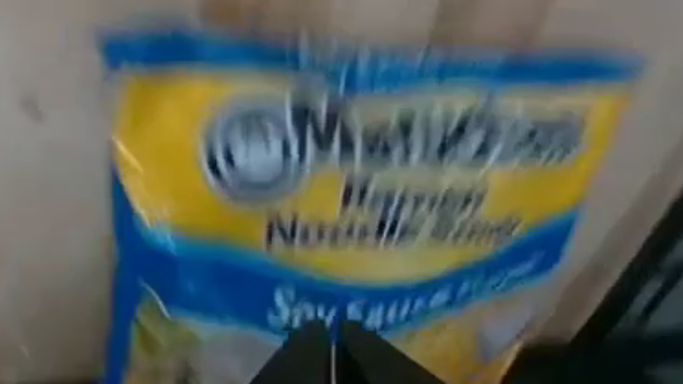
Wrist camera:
Hey, which is nearer the camera, the surface at (456, 4) or the surface at (588, 230)?
the surface at (456, 4)
Using depth, how far is the surface at (160, 35) from the surface at (658, 169)?
0.192 metres
In this picture, how far from the camera is the surface at (658, 169)?
0.236 metres
Quick one: depth of the surface at (111, 320)?
0.156 metres
How far is it from the surface at (111, 320) over to the surface at (524, 54)?
0.138 metres
Which is nearer in depth, the surface at (160, 35) or the surface at (96, 331)?
the surface at (160, 35)
Say the depth of the surface at (524, 54).
0.177 metres
